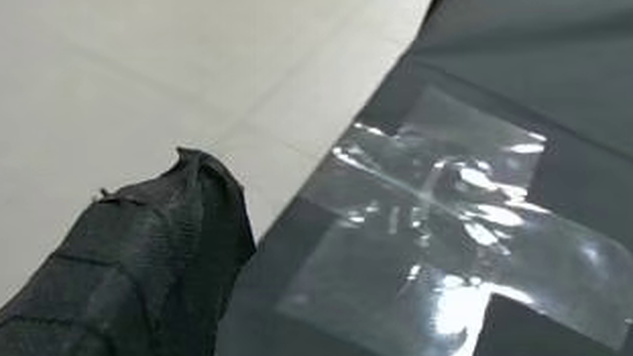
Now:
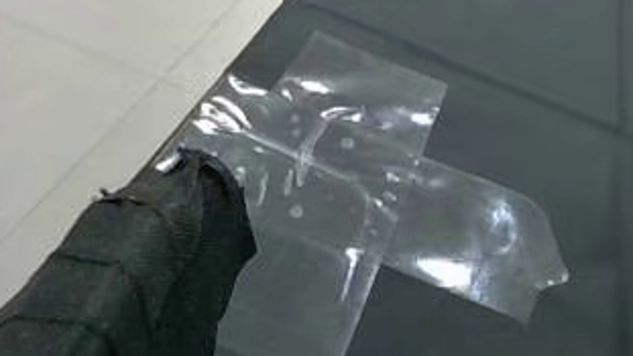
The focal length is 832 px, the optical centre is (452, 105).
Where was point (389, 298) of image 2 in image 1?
[501, 320]
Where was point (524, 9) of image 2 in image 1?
[610, 73]
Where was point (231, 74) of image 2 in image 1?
[358, 121]
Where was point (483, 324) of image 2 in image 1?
[582, 349]
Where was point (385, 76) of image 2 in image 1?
[491, 129]
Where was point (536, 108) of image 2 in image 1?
[623, 164]
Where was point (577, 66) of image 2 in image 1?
out of view
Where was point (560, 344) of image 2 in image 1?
out of view
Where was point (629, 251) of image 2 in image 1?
out of view
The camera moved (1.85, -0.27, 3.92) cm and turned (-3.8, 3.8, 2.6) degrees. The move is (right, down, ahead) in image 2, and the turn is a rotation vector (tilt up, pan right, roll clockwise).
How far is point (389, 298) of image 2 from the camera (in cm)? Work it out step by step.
Match in image 1: (501, 320)
Lens distortion: small
Without the rotation = (501, 320) rotated by (3.8, -3.8, -2.6) degrees = (454, 261)
Shift in x = 454 - 389 = 65 px
Pixels from centre = 454 - 452 = 2 px
Depth = (focal length * move right - pixels from centre * move ahead) / shift = (832 * 1.85 - 2 * 3.92) / 65 = (1539.2 - 7.84) / 65 = 1531.36 / 65 = 23.6 cm
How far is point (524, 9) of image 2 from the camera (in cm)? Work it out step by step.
Match in image 1: (610, 73)
Lens distortion: small
Without the rotation = (610, 73) rotated by (3.8, -3.8, -2.6) degrees = (551, 12)
Shift in x = 551 - 524 = 27 px
Pixels from centre = 551 - 452 = 99 px
Depth = (focal length * move right - pixels from centre * move ahead) / shift = (832 * 1.85 - 99 * 3.92) / 27 = (1539.2 - 388.08) / 27 = 1151.12 / 27 = 42.6 cm
